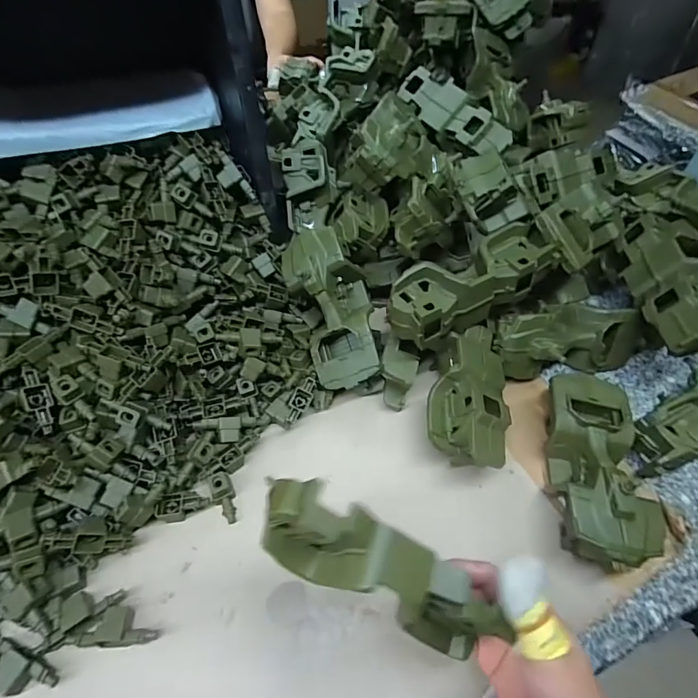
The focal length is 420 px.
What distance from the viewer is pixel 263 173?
0.469 metres

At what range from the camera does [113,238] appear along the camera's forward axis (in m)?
0.424

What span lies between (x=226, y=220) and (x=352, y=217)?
0.144 m

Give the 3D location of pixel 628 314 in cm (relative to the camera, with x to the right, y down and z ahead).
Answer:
(31.6, -3.9, 47.4)

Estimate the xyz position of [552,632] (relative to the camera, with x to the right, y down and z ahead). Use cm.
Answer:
(12.3, 17.0, 25.2)

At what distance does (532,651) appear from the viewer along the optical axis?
0.251 meters

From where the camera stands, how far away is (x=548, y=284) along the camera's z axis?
52.9cm

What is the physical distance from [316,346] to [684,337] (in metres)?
0.369

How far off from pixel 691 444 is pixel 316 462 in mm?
356

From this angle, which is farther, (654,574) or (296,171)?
(296,171)

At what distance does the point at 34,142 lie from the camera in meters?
0.422

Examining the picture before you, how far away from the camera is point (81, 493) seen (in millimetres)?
372

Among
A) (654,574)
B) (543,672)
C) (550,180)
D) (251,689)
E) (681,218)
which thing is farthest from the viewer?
(550,180)

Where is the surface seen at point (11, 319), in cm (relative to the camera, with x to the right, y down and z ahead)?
(-31.7, -2.7, 39.5)

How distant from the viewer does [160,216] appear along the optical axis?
455mm

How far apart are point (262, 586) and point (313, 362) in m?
0.222

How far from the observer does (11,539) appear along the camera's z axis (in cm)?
33.3

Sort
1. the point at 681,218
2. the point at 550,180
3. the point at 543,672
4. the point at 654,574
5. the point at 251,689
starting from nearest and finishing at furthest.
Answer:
the point at 543,672 → the point at 251,689 → the point at 654,574 → the point at 681,218 → the point at 550,180

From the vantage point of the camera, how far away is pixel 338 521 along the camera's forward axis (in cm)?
23.2

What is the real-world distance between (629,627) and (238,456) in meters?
0.374

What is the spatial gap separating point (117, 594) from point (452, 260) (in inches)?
19.01

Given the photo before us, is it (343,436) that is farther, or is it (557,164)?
(557,164)
